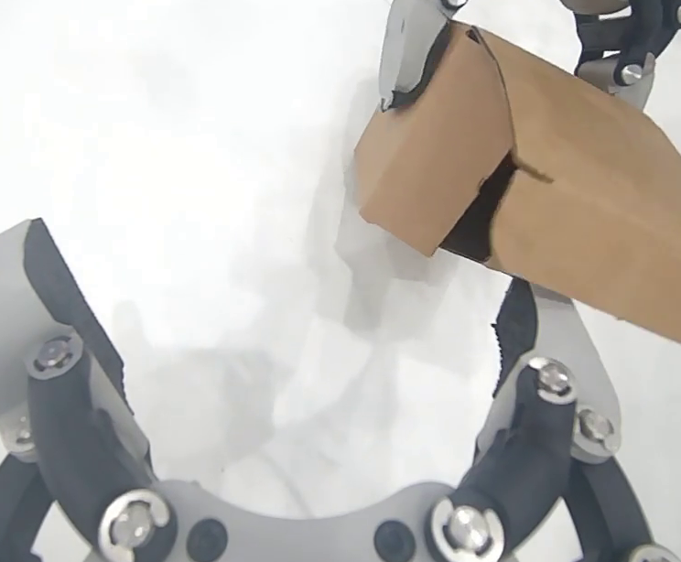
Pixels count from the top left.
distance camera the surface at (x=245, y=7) approx. 24.5 centimeters
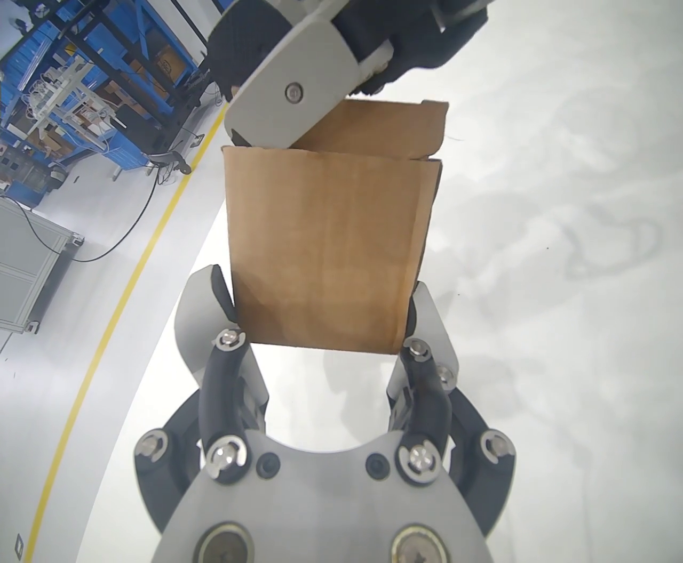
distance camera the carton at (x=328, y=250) approx. 10.6 centimeters
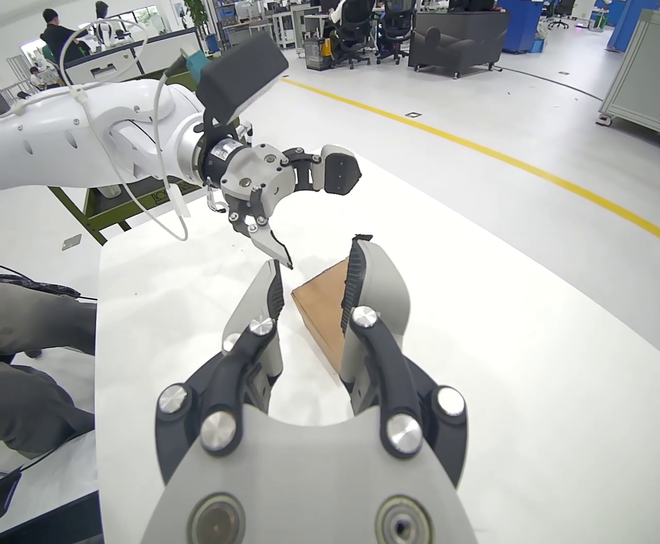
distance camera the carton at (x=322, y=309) approx. 24.9 centimeters
